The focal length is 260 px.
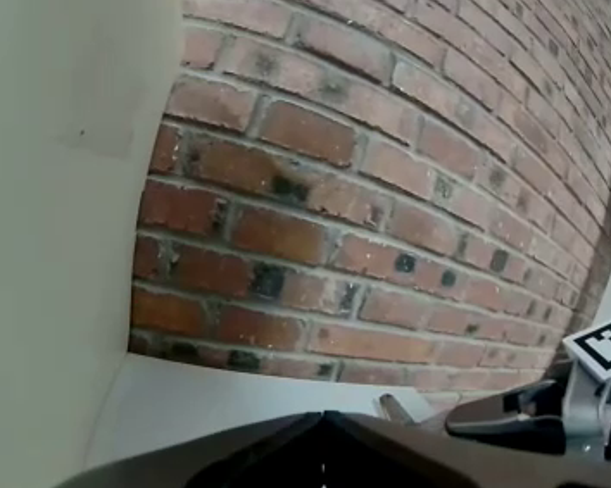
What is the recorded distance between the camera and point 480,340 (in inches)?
16.00

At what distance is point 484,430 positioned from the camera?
6.16 inches

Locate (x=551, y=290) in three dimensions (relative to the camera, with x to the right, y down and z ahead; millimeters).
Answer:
(553, 83, 443)

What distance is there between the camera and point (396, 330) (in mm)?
356

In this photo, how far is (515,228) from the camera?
0.382 metres

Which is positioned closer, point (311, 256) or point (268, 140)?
point (268, 140)

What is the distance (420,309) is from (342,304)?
0.422ft

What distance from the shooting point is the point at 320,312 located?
0.324 metres

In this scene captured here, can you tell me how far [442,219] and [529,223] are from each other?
0.217 m

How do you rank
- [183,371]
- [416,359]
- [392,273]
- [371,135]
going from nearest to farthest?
[183,371] < [371,135] < [392,273] < [416,359]

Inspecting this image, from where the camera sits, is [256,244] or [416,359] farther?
[416,359]

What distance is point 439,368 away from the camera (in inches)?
15.48

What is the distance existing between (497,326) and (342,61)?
511mm

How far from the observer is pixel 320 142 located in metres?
0.293

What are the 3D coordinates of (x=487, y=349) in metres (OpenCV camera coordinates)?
(0.360, 0.197, 0.417)

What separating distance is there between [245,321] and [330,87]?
29.3 centimetres

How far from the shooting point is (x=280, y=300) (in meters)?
0.310
